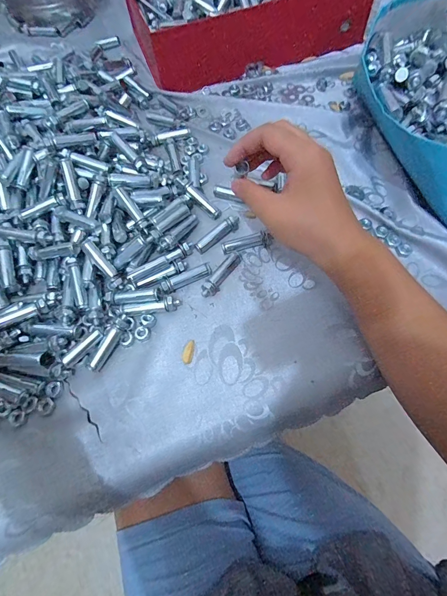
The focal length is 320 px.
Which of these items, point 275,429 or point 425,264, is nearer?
point 275,429

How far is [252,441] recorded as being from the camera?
0.905ft

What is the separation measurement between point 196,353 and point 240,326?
47mm

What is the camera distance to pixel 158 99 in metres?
0.424

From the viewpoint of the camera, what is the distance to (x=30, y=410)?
0.271 metres

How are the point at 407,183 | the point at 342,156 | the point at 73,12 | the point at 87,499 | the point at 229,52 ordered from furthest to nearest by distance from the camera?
the point at 73,12 → the point at 229,52 → the point at 342,156 → the point at 407,183 → the point at 87,499

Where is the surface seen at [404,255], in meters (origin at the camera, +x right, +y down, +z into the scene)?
(0.180, -0.042, 0.320)

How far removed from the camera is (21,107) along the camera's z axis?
1.202 ft

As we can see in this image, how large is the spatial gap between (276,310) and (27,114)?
35.6 centimetres

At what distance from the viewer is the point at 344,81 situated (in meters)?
0.430

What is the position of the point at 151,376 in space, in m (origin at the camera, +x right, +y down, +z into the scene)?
(-0.063, 0.069, 0.282)

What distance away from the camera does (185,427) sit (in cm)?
26.4

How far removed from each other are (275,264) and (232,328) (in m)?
0.080

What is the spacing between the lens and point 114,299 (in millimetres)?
302

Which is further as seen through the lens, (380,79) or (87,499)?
(380,79)

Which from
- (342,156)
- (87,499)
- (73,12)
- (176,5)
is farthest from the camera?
(73,12)

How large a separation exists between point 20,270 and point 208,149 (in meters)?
0.247

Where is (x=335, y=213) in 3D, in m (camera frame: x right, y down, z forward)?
(0.081, -0.061, 0.233)

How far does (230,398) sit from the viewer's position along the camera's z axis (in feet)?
0.891

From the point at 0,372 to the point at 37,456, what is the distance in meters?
0.077

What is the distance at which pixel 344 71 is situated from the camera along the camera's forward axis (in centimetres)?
43.6

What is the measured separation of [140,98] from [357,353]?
0.405 m
